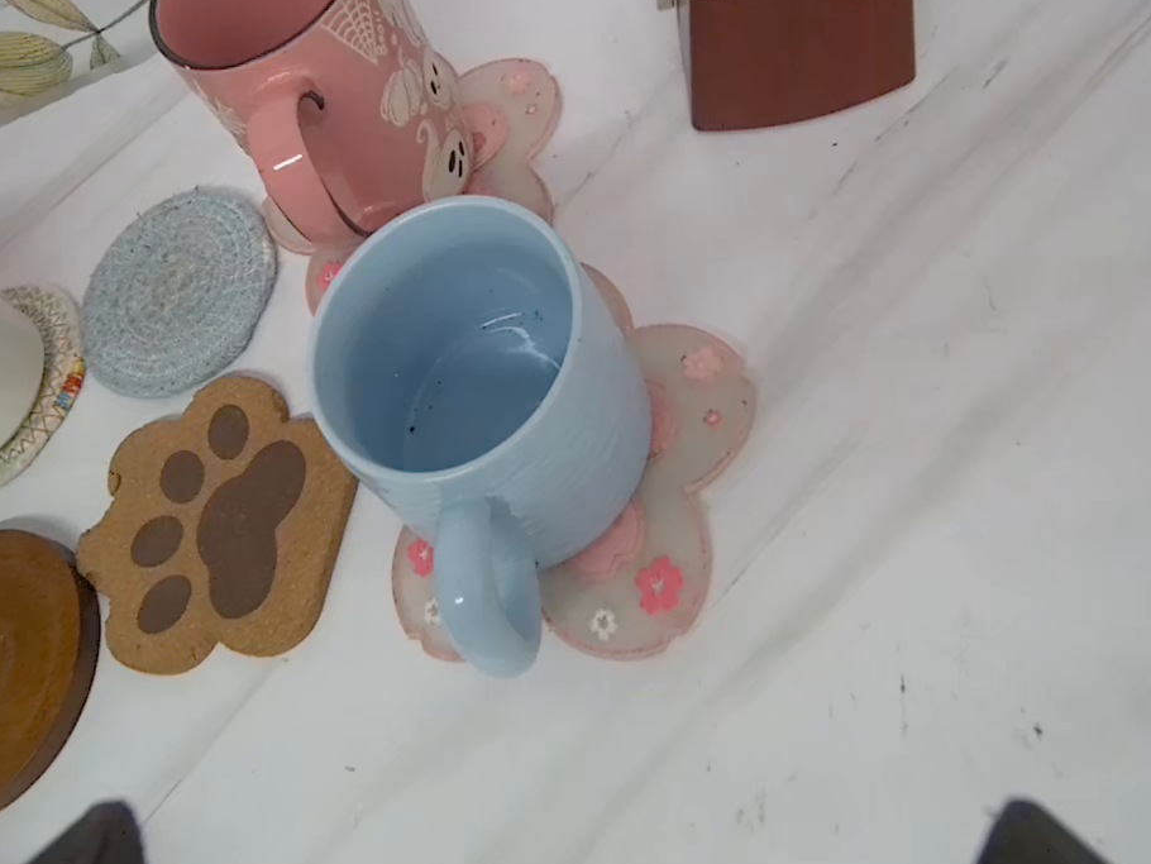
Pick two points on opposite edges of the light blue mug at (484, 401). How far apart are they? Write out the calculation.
True size ≈ 12.0 cm
Opposite edges: (378, 230), (577, 551)
Size in pixels = √((577 − 378)² + (551 − 230)²) = 378 px
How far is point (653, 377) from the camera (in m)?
0.327
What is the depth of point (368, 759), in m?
0.300
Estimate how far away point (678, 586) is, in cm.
29.2
